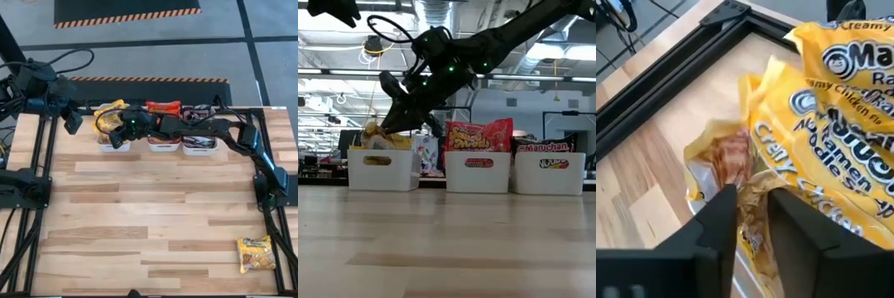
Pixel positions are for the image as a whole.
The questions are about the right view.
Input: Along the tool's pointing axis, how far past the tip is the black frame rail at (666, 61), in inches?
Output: 13.0 inches from the fingertips.
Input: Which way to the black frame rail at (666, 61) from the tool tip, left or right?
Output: The black frame rail at (666, 61)? left.
